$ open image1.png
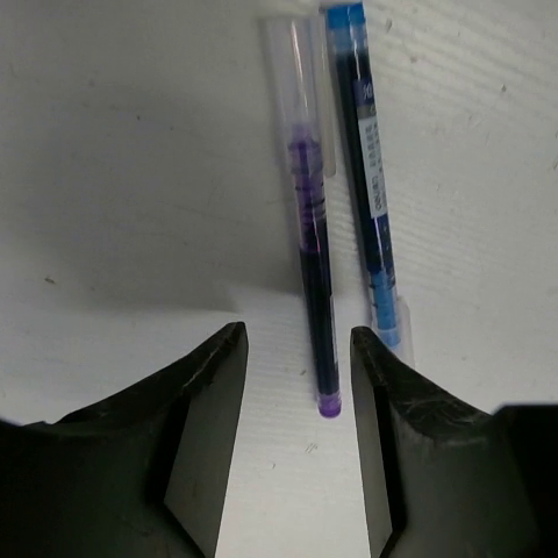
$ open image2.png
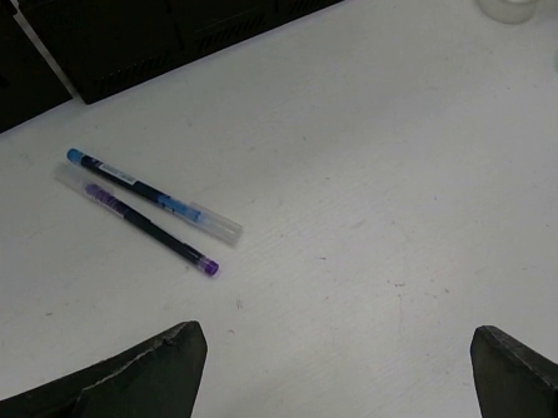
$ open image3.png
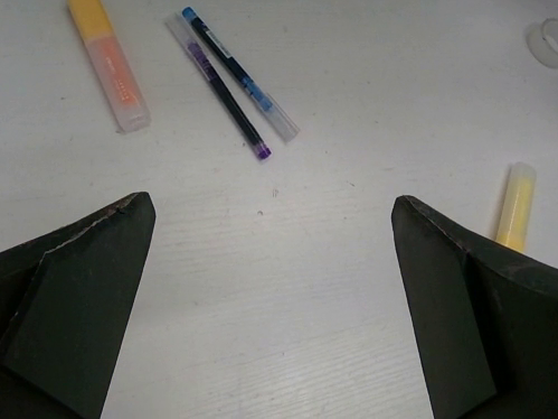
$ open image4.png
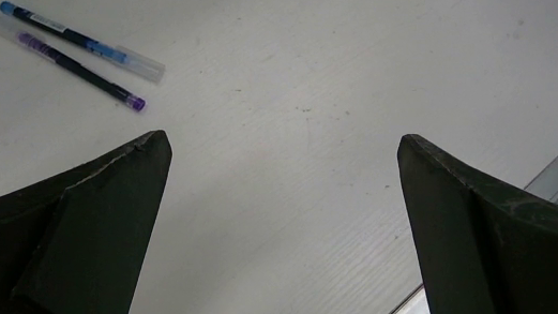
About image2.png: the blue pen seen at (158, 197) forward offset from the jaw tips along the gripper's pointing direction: 0.18 meters
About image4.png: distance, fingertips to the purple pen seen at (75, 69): 0.24 meters
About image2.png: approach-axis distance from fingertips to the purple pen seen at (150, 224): 0.16 meters
